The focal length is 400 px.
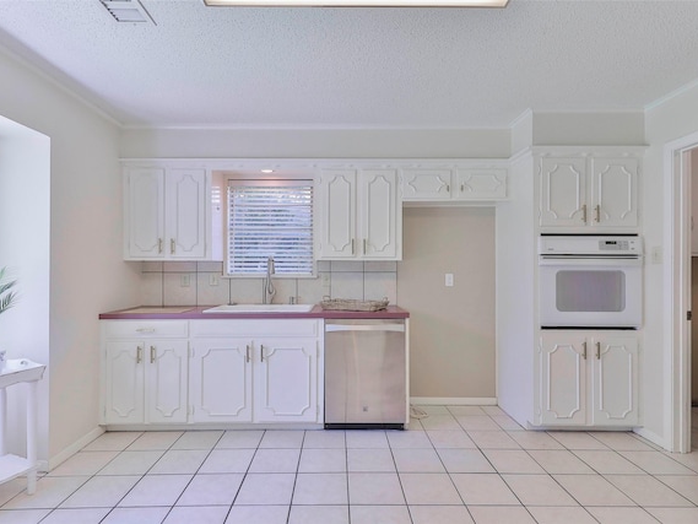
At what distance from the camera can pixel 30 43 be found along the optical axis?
202cm

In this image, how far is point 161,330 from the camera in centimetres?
290

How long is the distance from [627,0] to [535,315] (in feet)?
6.27

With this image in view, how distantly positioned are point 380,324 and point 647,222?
2012mm

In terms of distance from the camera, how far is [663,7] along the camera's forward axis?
1773 millimetres

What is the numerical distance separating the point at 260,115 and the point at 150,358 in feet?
6.50

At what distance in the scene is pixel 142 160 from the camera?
3.17 m

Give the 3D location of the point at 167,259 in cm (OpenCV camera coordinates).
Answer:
(-146, -2, 318)

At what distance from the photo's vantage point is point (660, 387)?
2767mm

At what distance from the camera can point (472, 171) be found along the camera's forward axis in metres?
3.24

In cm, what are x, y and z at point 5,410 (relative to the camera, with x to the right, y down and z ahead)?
(-188, 81, 215)

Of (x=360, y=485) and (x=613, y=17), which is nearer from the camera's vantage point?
(x=613, y=17)

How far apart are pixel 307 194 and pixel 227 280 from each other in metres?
1.04

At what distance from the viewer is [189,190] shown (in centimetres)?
319

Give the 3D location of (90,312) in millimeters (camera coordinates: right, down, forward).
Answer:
(-1814, 352, 2762)

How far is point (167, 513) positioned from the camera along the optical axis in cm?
196

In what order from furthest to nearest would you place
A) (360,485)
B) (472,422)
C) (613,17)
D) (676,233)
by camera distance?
(472,422)
(676,233)
(360,485)
(613,17)

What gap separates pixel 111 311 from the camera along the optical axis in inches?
118

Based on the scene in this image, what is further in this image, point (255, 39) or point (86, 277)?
point (86, 277)

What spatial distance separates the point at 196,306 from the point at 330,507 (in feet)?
6.66

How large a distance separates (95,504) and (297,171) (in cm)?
250

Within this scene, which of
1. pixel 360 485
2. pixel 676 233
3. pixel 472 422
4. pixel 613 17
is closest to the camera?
pixel 613 17

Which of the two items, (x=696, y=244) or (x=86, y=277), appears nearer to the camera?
(x=86, y=277)
